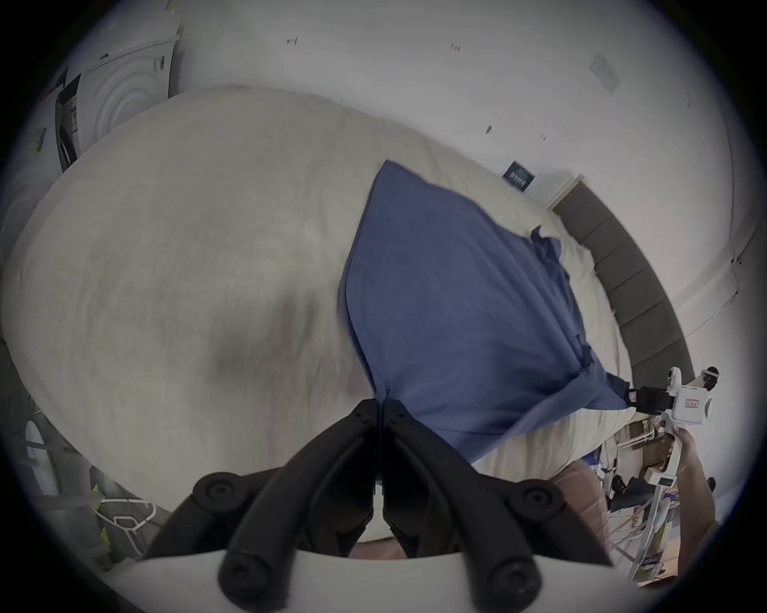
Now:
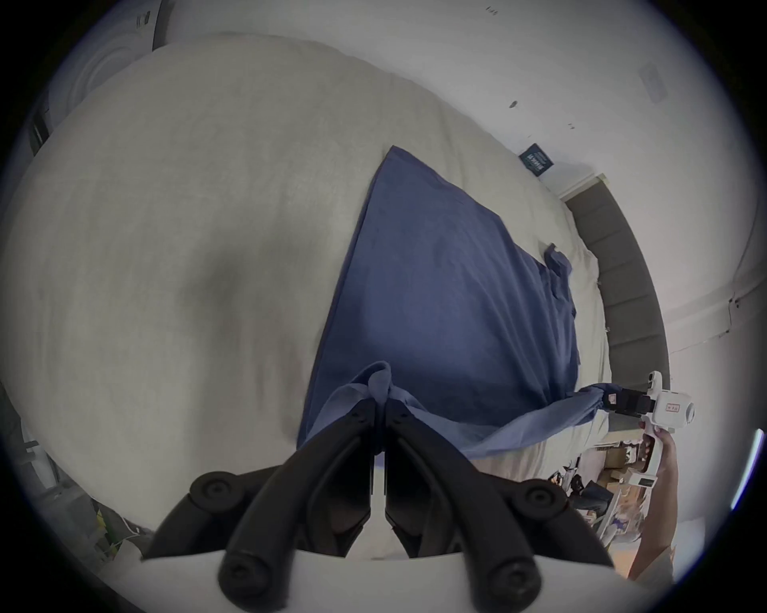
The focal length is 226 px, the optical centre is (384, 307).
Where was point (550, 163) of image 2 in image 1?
[531, 176]
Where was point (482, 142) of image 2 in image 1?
[464, 164]
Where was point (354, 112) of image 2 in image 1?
[356, 144]
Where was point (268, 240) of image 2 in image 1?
[306, 216]
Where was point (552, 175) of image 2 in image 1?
[535, 188]
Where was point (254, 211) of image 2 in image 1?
[294, 200]
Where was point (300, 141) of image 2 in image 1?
[320, 162]
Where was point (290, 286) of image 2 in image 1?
[323, 243]
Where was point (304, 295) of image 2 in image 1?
[334, 250]
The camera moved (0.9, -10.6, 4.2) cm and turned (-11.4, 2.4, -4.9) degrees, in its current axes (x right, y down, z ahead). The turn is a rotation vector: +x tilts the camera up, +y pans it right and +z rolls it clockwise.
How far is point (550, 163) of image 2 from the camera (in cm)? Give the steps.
In image 1: (531, 176)
Lens distortion: too large to triangulate
Depth by eye ≈ 77.5 cm
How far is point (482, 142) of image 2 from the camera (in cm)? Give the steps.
In image 1: (464, 164)
Lens distortion: too large to triangulate
Depth by eye ≈ 53.9 cm
